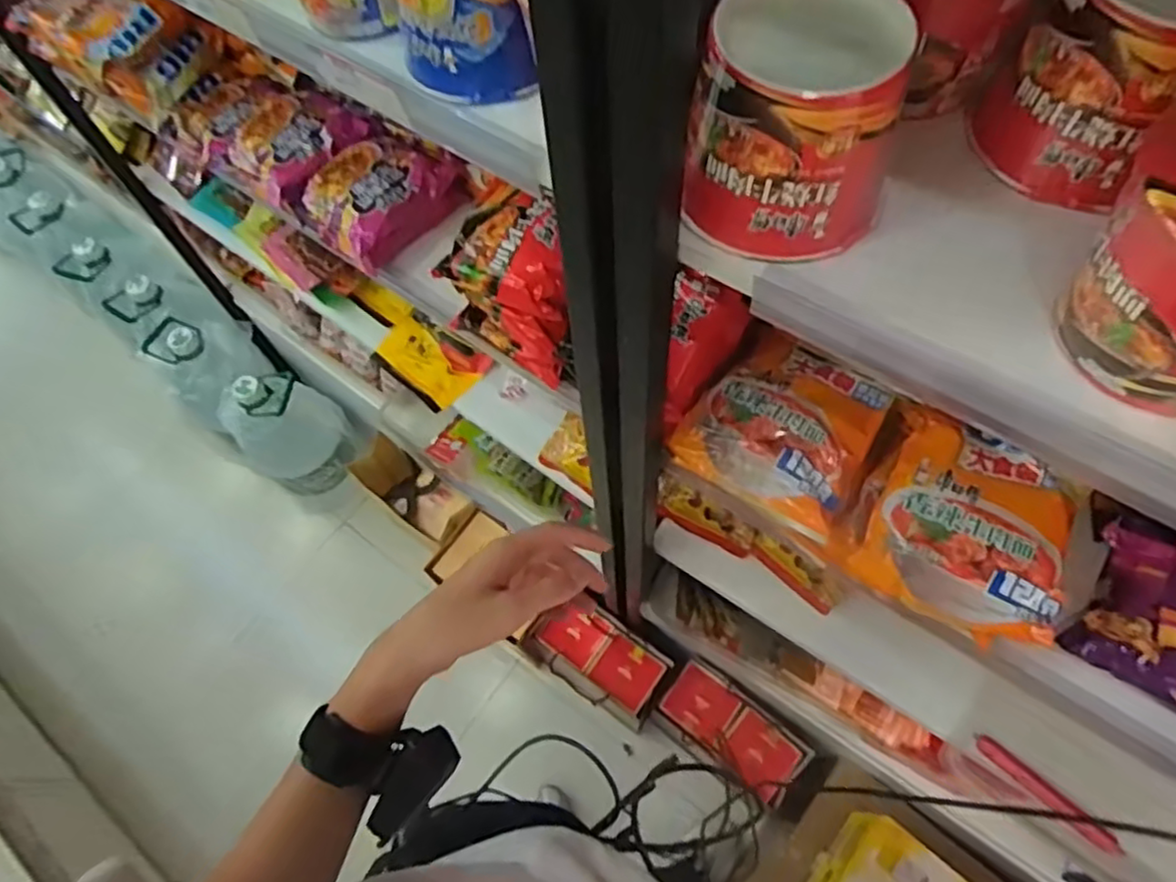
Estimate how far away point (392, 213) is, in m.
0.801
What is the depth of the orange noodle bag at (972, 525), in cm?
57.7
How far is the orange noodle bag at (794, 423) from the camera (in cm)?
63.5
